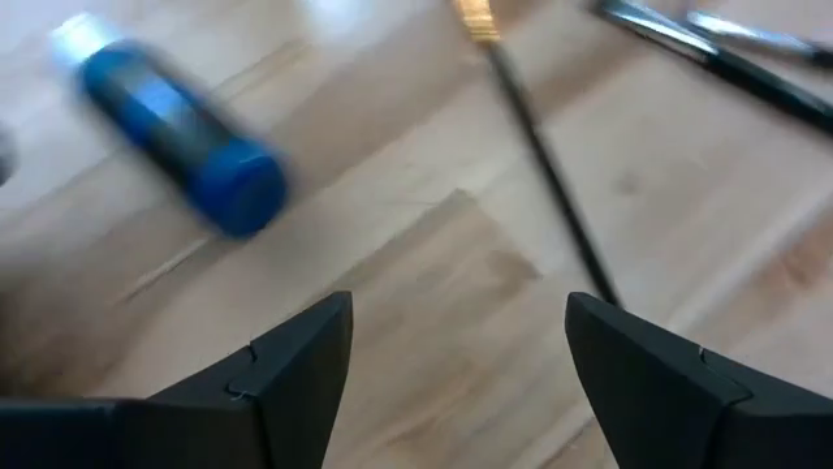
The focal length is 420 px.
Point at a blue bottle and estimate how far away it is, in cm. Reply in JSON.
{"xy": [182, 137], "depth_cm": 13.8}
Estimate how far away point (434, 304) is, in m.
0.148
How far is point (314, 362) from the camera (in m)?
0.077
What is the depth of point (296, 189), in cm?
16.2
